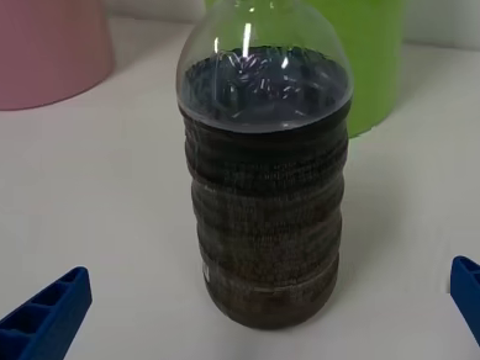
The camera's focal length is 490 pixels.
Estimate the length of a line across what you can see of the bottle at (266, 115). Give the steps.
True size ~ 6.2 cm
Opposite edges: (185, 127), (349, 103)
Size in the image = sqrt((349 - 185)**2 + (127 - 103)**2) = 166 px
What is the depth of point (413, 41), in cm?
50.7
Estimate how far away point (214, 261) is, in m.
0.220
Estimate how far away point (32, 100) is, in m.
0.414
